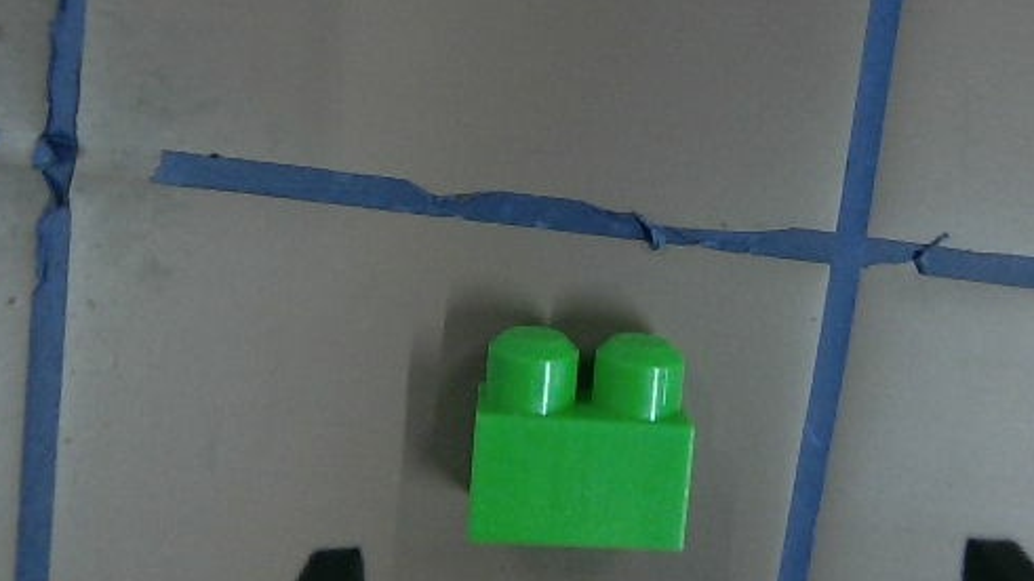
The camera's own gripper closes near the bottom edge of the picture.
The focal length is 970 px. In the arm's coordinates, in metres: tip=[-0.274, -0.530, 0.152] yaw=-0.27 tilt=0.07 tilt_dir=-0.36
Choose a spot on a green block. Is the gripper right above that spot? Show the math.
Green block: at (573, 472)
Going straight down, the gripper lands at: (599, 374)
Gap right in the picture ≈ -0.008 m
Gap up in the picture ≈ -0.026 m
Picture right, in the arm's axes = (cos(yaw), sin(yaw)) = (cos(-0.27), sin(-0.27)) = (0.964, -0.267)
Picture up, in the arm's axes = (-sin(yaw), cos(yaw)) = (0.267, 0.964)
Move = gap right * picture right + gap up * picture up = -0.008 * (0.964, -0.267) + (-0.026) * (0.267, 0.964) = (-0.015, -0.023) m
New position = tip + move = (-0.274, -0.530) + (-0.015, -0.023) = (-0.289, -0.553) m
Length of the move = sqrt((-0.015)^2 + (-0.023)^2) = 0.027 m
Lined up (within 0.02 m)? 0.027 >= 0.02, so no
